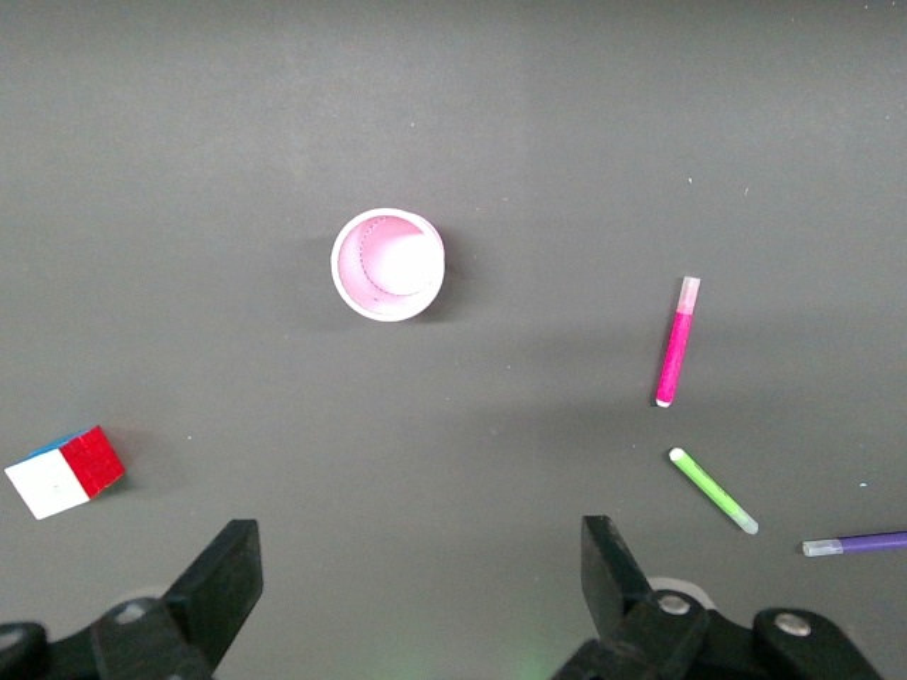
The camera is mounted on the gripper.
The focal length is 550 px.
Prompt: Am I to the right of the pink cup, meaning I should slide left? True or false?
Response: True.

Prompt: Give the end-effector-frame move to the pink marker, all three parts. In centimeters, please.
Response: right 22.9 / up 4.6 / forward 37.8

Prompt: With 21cm more along my pointing direction, would I still be short of the pink cup? True or false?
Response: True.

